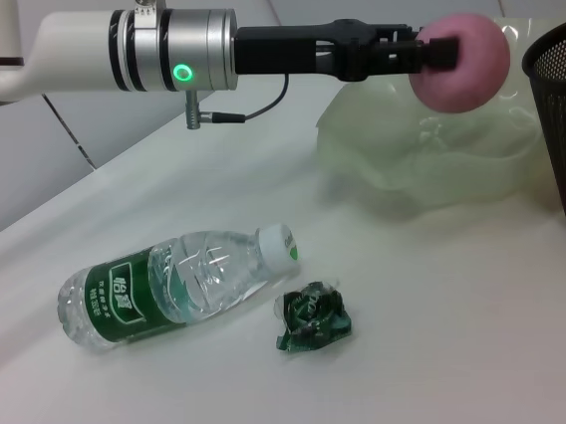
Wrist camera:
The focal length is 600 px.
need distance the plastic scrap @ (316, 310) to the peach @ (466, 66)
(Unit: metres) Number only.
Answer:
0.175
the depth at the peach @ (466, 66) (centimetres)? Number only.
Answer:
37.2
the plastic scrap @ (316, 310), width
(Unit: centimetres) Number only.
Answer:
3.8
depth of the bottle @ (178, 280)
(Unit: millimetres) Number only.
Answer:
411
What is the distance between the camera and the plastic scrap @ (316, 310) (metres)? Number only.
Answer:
0.359
